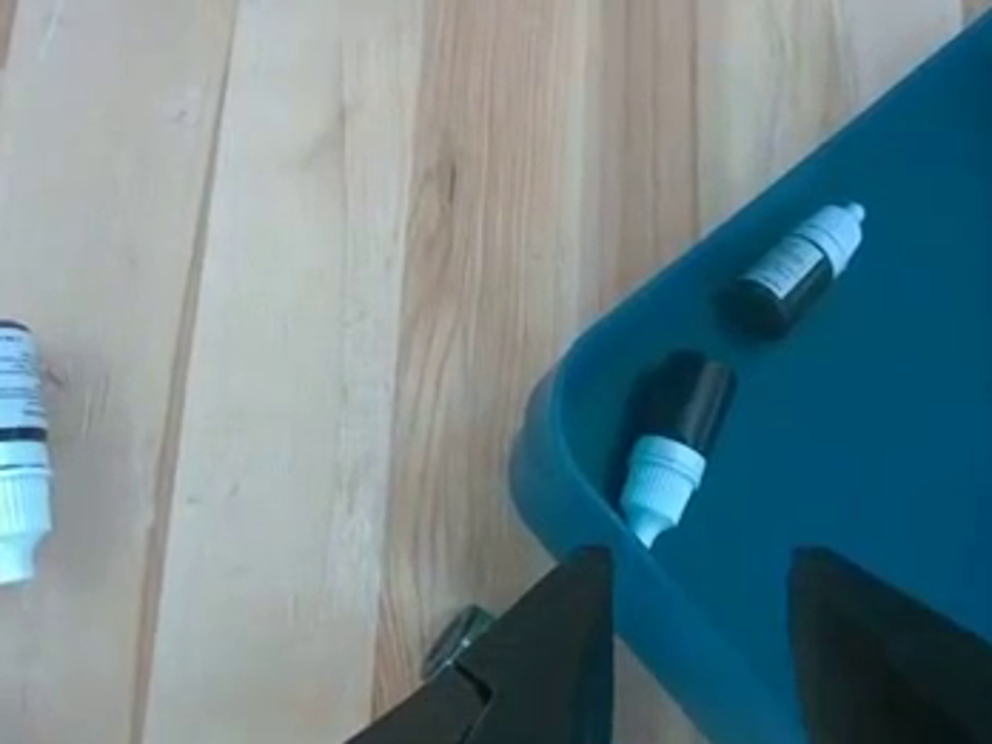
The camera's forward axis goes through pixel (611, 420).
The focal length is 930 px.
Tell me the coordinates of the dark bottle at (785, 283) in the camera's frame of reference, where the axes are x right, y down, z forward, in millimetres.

(43, -34, 231)

